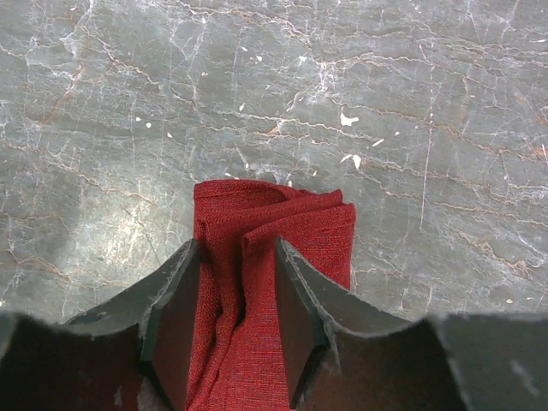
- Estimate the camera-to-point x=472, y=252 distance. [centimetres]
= 23.0
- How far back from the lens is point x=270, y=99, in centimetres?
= 22.2
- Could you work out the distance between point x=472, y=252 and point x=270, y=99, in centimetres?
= 15.1
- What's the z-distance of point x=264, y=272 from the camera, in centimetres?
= 19.3
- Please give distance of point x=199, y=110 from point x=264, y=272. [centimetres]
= 10.2
